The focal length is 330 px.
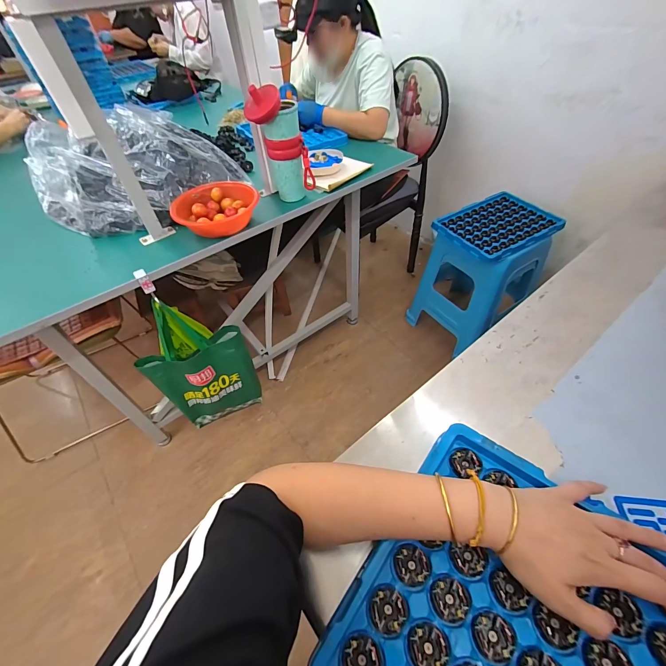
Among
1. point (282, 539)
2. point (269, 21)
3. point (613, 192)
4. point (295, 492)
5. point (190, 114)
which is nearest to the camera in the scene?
point (282, 539)

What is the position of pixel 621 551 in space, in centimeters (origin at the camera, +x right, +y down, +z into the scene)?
(24.2, 18.3, 27.4)

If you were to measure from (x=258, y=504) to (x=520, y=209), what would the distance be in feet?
4.30

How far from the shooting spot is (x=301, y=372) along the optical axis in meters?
1.39

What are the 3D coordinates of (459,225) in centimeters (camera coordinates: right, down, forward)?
(43.6, -37.2, 113.3)

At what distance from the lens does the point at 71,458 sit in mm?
1177

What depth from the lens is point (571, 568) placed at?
0.27 m

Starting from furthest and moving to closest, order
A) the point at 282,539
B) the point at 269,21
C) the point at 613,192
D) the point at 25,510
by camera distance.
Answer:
the point at 613,192 > the point at 25,510 > the point at 269,21 > the point at 282,539

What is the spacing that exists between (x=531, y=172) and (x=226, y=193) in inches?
49.43

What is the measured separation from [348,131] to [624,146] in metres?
0.95

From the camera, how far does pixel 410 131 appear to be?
134.3cm

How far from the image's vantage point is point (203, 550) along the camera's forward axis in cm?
24.1

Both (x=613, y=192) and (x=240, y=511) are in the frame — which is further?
(x=613, y=192)

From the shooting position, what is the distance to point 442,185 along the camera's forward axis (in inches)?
64.04

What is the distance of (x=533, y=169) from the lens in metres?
1.35

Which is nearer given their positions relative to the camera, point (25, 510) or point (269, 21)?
point (269, 21)

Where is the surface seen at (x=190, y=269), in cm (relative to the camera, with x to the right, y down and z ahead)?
(-49.2, -21.9, 113.4)

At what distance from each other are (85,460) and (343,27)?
66.07 inches

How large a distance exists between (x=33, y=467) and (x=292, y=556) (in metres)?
1.38

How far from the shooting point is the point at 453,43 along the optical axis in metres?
1.28

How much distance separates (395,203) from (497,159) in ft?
1.56

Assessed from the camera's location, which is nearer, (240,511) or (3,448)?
(240,511)

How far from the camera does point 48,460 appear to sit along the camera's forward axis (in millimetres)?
1168
